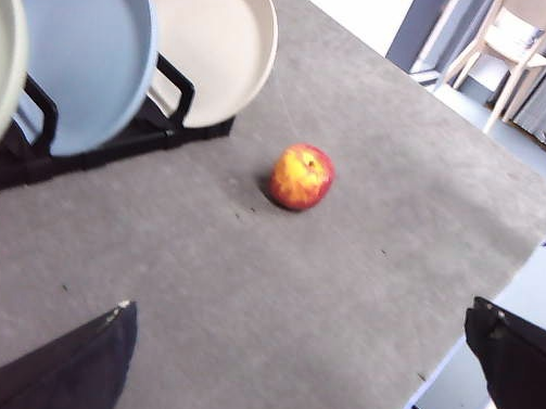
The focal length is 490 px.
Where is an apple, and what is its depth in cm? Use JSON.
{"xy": [304, 171], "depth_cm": 54.4}
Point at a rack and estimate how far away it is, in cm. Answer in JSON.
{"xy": [17, 162], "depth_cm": 44.8}
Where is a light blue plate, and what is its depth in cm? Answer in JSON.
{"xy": [87, 3], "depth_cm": 48.3}
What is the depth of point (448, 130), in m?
0.923
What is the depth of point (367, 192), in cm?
67.2
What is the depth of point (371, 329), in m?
0.496
